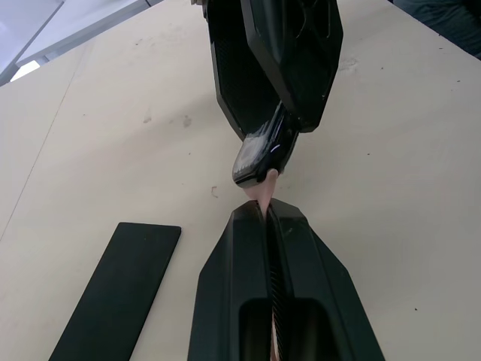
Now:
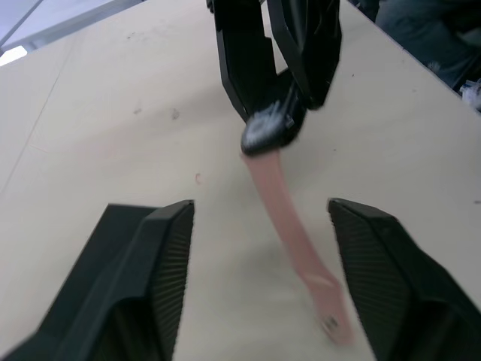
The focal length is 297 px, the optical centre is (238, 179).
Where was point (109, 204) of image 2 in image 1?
[120, 223]
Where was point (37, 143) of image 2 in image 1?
[47, 158]
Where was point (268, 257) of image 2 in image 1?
hidden
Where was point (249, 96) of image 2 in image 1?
moved
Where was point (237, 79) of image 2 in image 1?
moved
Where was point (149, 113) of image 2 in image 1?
[159, 121]
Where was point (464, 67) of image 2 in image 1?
out of view
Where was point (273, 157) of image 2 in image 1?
moved
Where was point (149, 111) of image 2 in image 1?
[159, 120]
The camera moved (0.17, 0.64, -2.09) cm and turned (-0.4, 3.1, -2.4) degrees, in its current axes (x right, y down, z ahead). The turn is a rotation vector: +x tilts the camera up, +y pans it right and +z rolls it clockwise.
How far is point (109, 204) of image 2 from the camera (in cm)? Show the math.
In image 1: (120, 223)
Lens distortion: small
With the camera's turn undone = (120, 223) rotated by (0.4, -3.1, 2.4) degrees = (99, 216)
Disparity in y = 216 − 204 = 12 px
Pixels from centre = 216 − 179 = 37 px
Depth = (focal length × move down − pixels from centre × move ahead) ÷ disparity = (297 × 0.64 − 37 × (-2.09)) ÷ 12 = (190.08 − (-77.33)) ÷ 12 = 267.41 ÷ 12 = 22.3 cm
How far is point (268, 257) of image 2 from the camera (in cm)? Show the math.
In image 1: hidden, so can't triangulate
Estimated depth ≈ 13.3 cm
